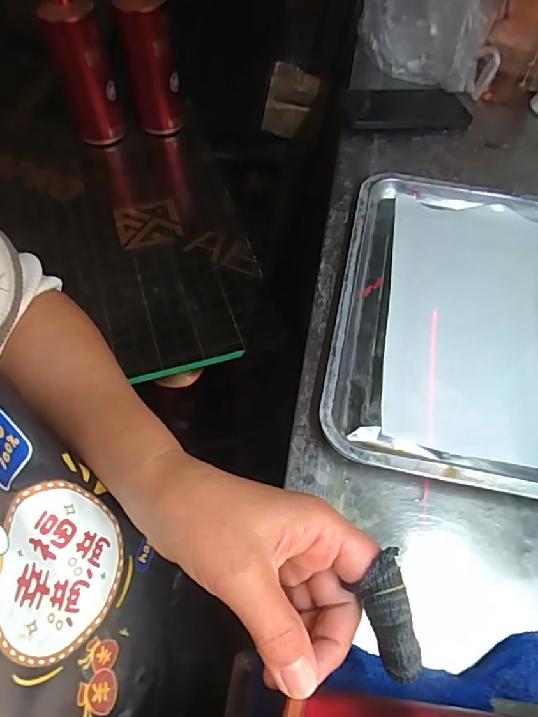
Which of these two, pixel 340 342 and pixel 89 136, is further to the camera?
pixel 89 136

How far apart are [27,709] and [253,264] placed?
0.553m

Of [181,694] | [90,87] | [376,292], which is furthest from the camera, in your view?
[90,87]

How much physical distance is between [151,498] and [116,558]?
76mm

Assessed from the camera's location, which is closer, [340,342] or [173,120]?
[340,342]

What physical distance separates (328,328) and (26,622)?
299mm

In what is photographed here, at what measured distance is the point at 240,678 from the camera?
0.234 meters

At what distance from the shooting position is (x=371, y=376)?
38.4 centimetres

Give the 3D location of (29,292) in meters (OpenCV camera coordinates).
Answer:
(-0.161, -0.041, 0.313)

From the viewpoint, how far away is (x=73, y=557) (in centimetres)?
22.6

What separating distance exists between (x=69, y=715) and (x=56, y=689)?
1.5 centimetres

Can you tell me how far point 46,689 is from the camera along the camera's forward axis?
0.192 m

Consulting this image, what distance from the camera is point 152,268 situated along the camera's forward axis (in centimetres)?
66.5

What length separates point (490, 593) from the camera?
0.292m

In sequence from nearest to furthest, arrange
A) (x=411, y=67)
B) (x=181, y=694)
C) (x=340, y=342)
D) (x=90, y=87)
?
(x=181, y=694)
(x=340, y=342)
(x=411, y=67)
(x=90, y=87)

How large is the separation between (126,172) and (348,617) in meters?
0.860

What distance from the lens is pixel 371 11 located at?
2.299 feet

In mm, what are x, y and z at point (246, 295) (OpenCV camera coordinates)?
(-31, -77, 621)

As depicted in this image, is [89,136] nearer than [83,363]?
No

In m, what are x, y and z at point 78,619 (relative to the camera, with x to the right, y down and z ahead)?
(-0.100, 0.137, 0.220)

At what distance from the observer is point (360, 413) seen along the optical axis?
35.8 centimetres

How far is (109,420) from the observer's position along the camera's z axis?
0.244 metres

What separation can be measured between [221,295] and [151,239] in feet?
0.526
